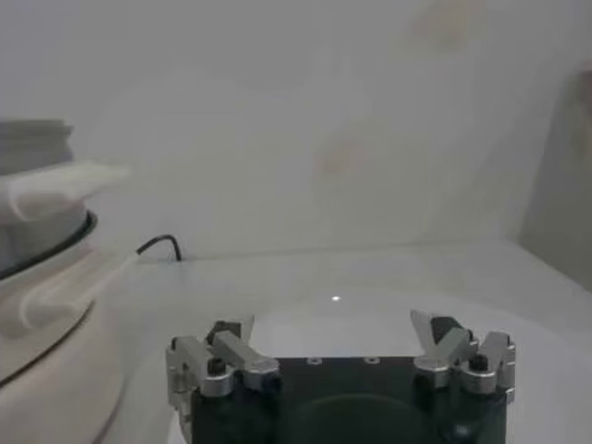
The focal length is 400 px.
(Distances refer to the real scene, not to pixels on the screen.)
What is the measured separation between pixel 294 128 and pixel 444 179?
23.7 centimetres

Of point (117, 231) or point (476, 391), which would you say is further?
point (117, 231)

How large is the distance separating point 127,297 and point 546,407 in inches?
18.56

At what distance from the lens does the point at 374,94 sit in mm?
559

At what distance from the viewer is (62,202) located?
8.37 inches

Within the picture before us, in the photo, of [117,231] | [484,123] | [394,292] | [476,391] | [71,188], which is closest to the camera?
[476,391]

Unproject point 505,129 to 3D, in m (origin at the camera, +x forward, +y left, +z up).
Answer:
(0.568, -0.308, 0.135)

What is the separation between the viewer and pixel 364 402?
0.13 m

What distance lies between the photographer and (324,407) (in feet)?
0.43

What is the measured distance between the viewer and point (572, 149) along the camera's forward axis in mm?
572

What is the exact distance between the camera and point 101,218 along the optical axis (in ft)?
2.04

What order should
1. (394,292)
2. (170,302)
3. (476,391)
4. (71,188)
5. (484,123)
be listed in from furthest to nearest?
(484,123), (170,302), (394,292), (71,188), (476,391)

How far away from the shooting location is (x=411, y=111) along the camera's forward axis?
564mm

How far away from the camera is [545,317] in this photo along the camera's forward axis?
1.279ft

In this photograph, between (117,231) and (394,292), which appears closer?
(394,292)

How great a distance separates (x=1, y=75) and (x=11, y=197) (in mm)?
513

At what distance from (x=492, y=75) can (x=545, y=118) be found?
10.5 cm

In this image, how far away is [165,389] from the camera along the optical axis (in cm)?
34.2

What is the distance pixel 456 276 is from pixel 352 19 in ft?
1.20

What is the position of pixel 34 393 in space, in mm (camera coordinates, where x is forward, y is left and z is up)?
(239, 155, -102)

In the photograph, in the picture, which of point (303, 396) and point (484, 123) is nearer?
point (303, 396)

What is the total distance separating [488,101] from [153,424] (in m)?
0.56

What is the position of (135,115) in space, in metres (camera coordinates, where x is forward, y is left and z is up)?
(0.587, 0.231, 0.154)
